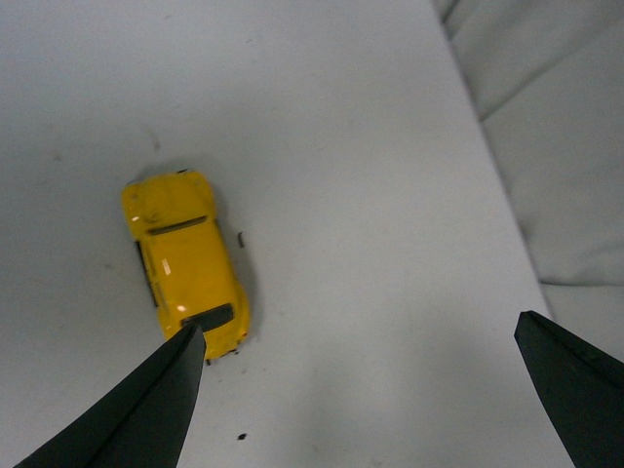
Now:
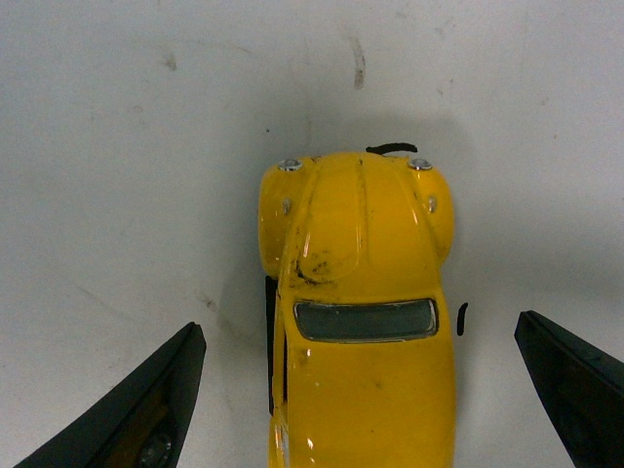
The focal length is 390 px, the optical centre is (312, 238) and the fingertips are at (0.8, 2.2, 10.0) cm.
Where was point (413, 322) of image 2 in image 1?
[198, 222]
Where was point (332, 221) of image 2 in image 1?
[155, 197]
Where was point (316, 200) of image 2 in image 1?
[146, 192]
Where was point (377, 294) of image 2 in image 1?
[181, 219]
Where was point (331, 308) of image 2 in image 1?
[162, 227]
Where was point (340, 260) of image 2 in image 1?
[162, 210]
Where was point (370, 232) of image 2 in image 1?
[171, 196]
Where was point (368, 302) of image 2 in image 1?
[177, 223]
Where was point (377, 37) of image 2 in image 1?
[160, 128]
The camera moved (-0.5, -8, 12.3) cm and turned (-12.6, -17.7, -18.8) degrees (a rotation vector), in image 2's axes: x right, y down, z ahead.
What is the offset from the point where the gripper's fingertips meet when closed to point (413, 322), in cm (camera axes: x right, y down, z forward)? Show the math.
In image 1: (198, 222)
Lens distortion: small
With the camera's turn undone = (198, 222) rotated by (12.6, 17.7, 18.8) degrees = (343, 120)
Disparity in y = 120 - 322 = -202 px
Pixels from centre = 120 - 238 = -118 px
Depth = (focal length · move down - pixels from centre · move ahead) / disparity = (390 · (-8) - (-118) · 12.3) / (-202) = (-3120 - (-1451.4)) / (-202) = -1668.6 / (-202) = 8.3 cm
Right of the camera = (x - centre x) · depth / focal length = (413 - 312) · 8.3 / 390 = 2.1 cm
Down from the camera = (y - centre y) · depth / focal length = (322 - 238) · 8.3 / 390 = 1.8 cm
From the fingertips = (right, down, depth) - fingertips = (2.1, 1.8, 8.3) - (0.8, 2.2, 10.0) = (1.3, -0.4, -1.7) cm
Between the fingers? maybe
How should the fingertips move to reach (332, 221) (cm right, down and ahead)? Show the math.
In image 1: (155, 197)
Lens distortion: small
With the camera's turn undone = (155, 197) rotated by (12.6, 17.7, 18.8) degrees = (311, 84)
Disparity in y = 84 - 221 = -137 px
Pixels from centre = 84 - 238 = -154 px
Depth = (focal length · move down - pixels from centre · move ahead) / disparity = (390 · (-8) - (-154) · 12.3) / (-137) = (-3120 - (-1894.2)) / (-137) = -1225.8 / (-137) = 8.9 cm
Right of the camera = (x - centre x) · depth / focal length = (332 - 312) · 8.9 / 390 = 0.5 cm
Down from the camera = (y - centre y) · depth / focal length = (221 - 238) · 8.9 / 390 = -0.4 cm
From the fingertips = (right, down, depth) - fingertips = (0.5, -0.4, 8.9) - (0.8, 2.2, 10.0) = (-0.3, -2.6, -1.1) cm
Between the fingers? no
